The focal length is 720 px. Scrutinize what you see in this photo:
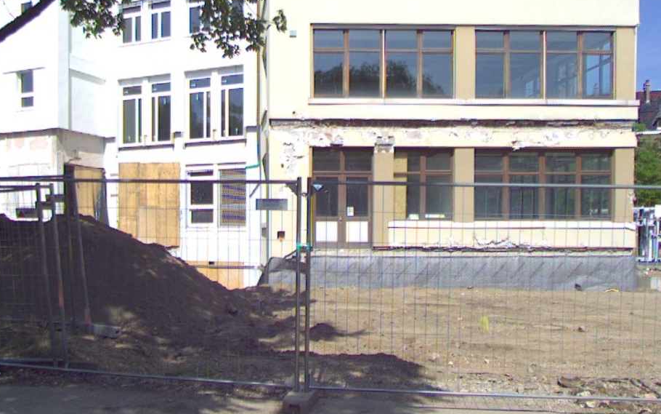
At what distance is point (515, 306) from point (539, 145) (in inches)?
484

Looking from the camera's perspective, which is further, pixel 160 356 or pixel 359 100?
pixel 359 100

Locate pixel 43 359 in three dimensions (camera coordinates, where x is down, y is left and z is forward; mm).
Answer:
(1528, 3013, 7201)

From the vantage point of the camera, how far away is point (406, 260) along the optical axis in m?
26.2

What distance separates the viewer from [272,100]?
25.6 m

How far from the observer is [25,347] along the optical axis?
7567 mm

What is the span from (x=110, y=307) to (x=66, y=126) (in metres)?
22.5

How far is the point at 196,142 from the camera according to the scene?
3290cm

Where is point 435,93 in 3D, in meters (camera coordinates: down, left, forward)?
(-3.87, -3.65, 26.74)

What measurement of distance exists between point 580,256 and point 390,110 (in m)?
8.45

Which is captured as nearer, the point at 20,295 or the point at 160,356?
the point at 160,356

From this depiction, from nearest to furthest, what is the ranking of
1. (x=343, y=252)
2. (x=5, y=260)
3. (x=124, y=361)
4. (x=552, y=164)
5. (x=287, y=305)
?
(x=124, y=361), (x=5, y=260), (x=287, y=305), (x=343, y=252), (x=552, y=164)

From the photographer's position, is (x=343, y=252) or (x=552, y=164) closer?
(x=343, y=252)

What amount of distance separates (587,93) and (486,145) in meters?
4.07

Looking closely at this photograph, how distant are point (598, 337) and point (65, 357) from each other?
8.37m

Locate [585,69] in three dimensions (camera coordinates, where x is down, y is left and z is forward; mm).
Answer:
(-5294, -10124, 31028)

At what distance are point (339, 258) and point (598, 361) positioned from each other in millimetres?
16237

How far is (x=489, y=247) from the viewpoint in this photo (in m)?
26.7

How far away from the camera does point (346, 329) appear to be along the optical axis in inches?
496

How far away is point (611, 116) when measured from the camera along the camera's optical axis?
27.4m

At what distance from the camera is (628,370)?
9.09 m

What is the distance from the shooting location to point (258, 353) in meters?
8.96

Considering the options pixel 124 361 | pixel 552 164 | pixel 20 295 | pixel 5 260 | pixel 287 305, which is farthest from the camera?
pixel 552 164
